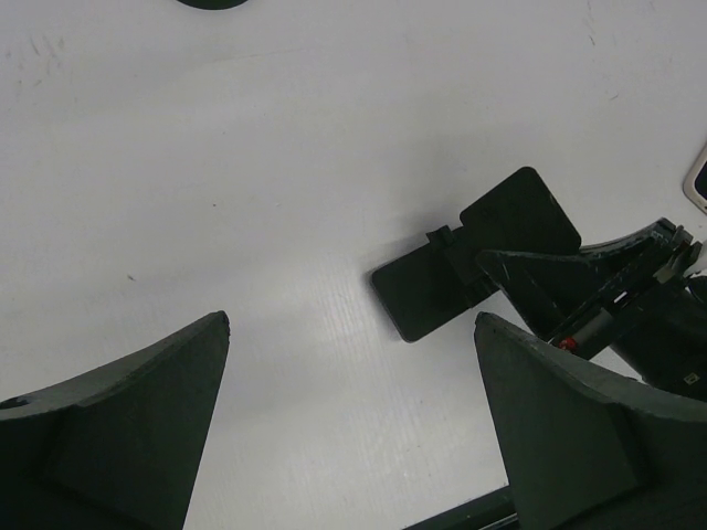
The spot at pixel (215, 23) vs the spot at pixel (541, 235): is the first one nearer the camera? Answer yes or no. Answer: no
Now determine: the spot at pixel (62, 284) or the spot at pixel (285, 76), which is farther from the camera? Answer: the spot at pixel (285, 76)
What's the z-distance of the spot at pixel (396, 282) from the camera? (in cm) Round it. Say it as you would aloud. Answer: thirty-eight centimetres
